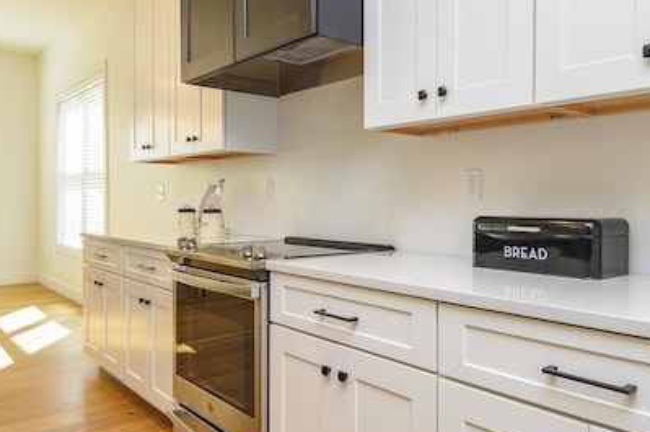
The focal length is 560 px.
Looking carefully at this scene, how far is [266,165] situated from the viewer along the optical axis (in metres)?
3.10

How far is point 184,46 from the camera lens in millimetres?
2701

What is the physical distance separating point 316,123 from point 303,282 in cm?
111

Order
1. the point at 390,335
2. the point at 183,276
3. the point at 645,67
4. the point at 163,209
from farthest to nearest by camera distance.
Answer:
the point at 163,209 → the point at 183,276 → the point at 390,335 → the point at 645,67

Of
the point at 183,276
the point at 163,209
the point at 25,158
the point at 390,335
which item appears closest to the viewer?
the point at 390,335

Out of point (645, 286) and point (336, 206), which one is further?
point (336, 206)

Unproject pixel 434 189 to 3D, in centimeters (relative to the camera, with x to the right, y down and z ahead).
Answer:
(41, -10, 211)

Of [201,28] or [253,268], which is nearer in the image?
[253,268]

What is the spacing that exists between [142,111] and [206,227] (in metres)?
1.15

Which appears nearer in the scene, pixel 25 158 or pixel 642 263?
pixel 642 263

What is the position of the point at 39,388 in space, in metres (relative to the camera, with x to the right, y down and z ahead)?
(-1.63, 0.99, 3.36)

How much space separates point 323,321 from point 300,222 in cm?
116

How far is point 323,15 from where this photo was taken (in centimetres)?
185

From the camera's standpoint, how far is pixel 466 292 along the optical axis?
4.24 ft

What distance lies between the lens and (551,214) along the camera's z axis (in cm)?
174

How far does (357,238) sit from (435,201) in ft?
1.62

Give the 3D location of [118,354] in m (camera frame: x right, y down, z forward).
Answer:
(-1.13, 0.76, 3.19)

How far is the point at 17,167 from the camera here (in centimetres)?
705

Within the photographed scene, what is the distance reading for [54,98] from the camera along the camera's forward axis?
6509 mm

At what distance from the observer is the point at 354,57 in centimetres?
219

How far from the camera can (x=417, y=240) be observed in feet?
7.15

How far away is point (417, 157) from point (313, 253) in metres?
0.55

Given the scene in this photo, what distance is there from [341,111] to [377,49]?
0.69 metres
